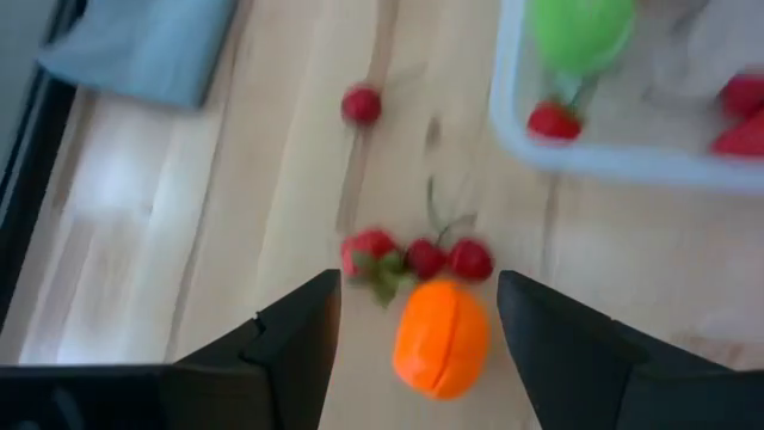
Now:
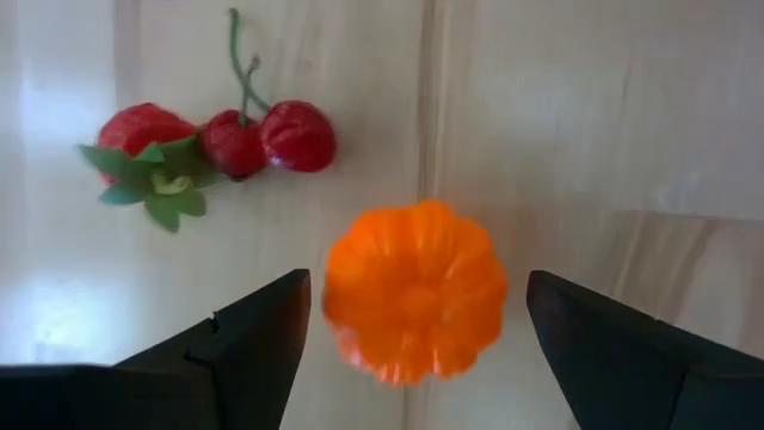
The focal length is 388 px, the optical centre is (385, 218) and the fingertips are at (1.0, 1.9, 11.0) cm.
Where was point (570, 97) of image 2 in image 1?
[639, 259]
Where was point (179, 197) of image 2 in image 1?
[392, 287]
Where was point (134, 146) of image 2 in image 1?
[376, 252]
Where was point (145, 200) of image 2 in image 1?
[372, 285]
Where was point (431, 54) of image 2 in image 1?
[552, 224]
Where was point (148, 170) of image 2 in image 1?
[381, 267]
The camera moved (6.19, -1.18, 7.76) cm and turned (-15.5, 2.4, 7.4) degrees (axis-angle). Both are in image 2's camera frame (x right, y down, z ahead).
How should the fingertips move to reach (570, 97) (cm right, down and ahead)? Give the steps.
Same point in image 1: (639, 259)
Lens distortion: too large to triangulate
Estimated depth ≈ 11.7 cm
Right of the camera = (x - centre x) · depth / focal length = (570 - 385) · 11.7 / 388 = 5.6 cm
Down from the camera = (y - centre y) · depth / focal length = (97 - 218) · 11.7 / 388 = -3.6 cm
Offset = (right, down, depth) - fingertips = (5.6, -3.6, 11.7) - (1.0, 1.9, 11.0) = (4.6, -5.5, 0.7) cm
Between the fingers? no
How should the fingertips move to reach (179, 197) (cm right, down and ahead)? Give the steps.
Same point in image 1: (392, 287)
Lens distortion: small
Corrected for the turn = (392, 287) rotated by (15.5, -2.4, -7.4) degrees = (378, 181)
Shift in x = 378 - 179 = 199 px
Pixels from centre = 378 - 385 = -7 px
Depth = (focal length · move right - pixels from centre · move ahead) / shift = (388 · 6.19 - (-7) · 7.76) / 199 = (2401.72 - (-54.32)) / 199 = 2456.04 / 199 = 12.3 cm
Right of the camera = (x - centre x) · depth / focal length = (179 - 385) · 12.3 / 388 = -6.5 cm
Down from the camera = (y - centre y) · depth / focal length = (197 - 218) · 12.3 / 388 = -0.7 cm
Offset = (right, down, depth) - fingertips = (-6.5, -0.7, 12.3) - (1.0, 1.9, 11.0) = (-7.5, -2.6, 1.3) cm
Between the fingers? no
